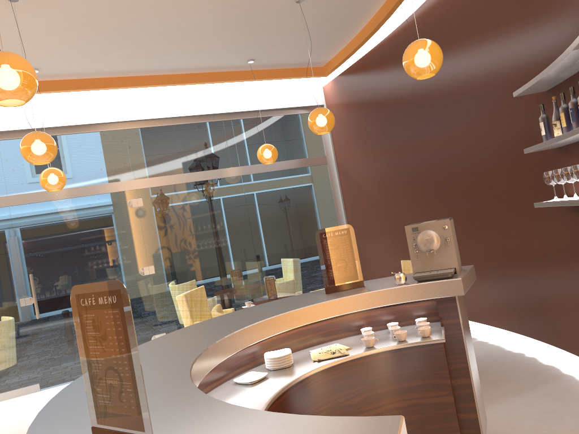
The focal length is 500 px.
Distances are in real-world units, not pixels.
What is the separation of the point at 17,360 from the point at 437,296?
19.5 ft

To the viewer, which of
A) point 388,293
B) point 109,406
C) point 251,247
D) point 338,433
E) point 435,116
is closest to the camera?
point 338,433

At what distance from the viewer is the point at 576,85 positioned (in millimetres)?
3405

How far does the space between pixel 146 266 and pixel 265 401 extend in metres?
5.45

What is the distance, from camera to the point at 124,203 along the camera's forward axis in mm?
7261

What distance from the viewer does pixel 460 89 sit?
5286mm

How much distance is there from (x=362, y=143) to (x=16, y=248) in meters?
5.09

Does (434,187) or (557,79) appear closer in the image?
(557,79)

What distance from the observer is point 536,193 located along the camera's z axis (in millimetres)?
4291

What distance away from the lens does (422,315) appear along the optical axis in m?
3.13

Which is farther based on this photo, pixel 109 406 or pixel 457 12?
pixel 457 12

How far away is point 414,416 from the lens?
2.76m

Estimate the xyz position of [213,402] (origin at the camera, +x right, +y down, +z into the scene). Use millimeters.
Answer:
(-221, 541, 1460)

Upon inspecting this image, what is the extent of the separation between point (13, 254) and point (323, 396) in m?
5.63

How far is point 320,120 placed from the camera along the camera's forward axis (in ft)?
17.5

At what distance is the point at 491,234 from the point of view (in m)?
5.19

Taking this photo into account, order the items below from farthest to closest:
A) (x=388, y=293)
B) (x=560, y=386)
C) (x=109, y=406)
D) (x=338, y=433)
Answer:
(x=560, y=386), (x=388, y=293), (x=109, y=406), (x=338, y=433)

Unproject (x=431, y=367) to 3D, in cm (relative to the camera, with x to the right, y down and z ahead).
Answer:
(78, 82, 275)

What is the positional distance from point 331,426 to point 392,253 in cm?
637

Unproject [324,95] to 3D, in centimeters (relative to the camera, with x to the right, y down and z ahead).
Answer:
(59, -207, 851)

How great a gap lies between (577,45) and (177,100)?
19.5 ft

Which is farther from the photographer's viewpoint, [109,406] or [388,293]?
[388,293]

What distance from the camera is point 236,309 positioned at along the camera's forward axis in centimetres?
774
